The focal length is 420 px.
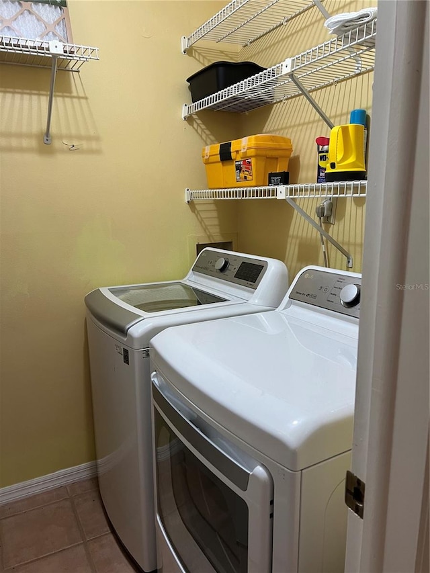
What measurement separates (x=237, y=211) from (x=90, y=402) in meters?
1.25

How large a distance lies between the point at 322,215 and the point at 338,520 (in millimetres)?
1160

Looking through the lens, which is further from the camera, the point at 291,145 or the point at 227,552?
the point at 291,145

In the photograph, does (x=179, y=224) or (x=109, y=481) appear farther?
(x=179, y=224)

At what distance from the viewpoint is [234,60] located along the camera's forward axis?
7.16 feet

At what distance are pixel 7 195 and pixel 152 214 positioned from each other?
25.3 inches

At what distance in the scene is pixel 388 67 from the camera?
46 cm

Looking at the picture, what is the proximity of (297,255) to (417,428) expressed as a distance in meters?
1.46

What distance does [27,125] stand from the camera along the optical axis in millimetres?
1760

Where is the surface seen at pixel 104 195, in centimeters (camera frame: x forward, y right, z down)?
(195, -51, -42)

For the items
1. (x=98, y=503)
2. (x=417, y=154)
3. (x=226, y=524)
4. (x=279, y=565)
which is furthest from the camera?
(x=98, y=503)

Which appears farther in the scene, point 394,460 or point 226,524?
point 226,524

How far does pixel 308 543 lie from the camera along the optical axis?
0.82 metres

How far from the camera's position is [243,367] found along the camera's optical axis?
1030 millimetres

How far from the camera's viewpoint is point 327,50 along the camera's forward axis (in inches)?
60.1

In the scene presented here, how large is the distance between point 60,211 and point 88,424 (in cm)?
105

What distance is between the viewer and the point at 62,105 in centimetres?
181

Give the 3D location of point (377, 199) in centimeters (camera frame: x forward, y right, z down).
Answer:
(50, 19, -10)

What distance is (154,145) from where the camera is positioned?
203cm

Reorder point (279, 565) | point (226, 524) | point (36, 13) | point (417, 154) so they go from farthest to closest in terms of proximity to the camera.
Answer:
point (36, 13), point (226, 524), point (279, 565), point (417, 154)

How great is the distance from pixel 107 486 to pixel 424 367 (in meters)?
1.67

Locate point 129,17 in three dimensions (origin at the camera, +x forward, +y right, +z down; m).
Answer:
(1.88, -0.38, -1.20)

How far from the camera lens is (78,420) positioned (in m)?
2.05
